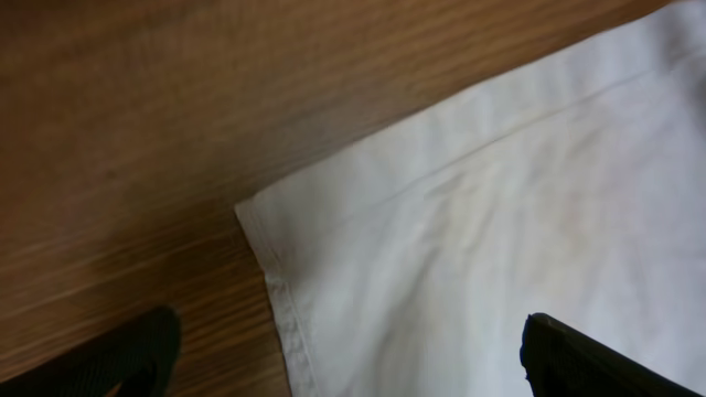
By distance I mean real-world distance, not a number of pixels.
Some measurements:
Input: how far apart the point at (x=419, y=345) and the point at (x=177, y=173)
Output: 13.1 cm.
Input: how far apart the point at (x=298, y=76) and the point at (x=492, y=352)
Output: 15.6 cm.
Input: how far apart the point at (x=409, y=364) and the point at (x=36, y=329)
Output: 15.2 cm.
Input: Please report the distance between the lens and the point at (x=419, y=345).
Output: 16.0 cm.
Input: Which one's further back, the point at (x=632, y=346) or the point at (x=36, y=329)?
Output: The point at (x=632, y=346).
Input: i need the depth for the point at (x=298, y=76)
Output: 16.6 cm.
Input: What distance separates the point at (x=492, y=352) from the camera?
Output: 16.5 cm.
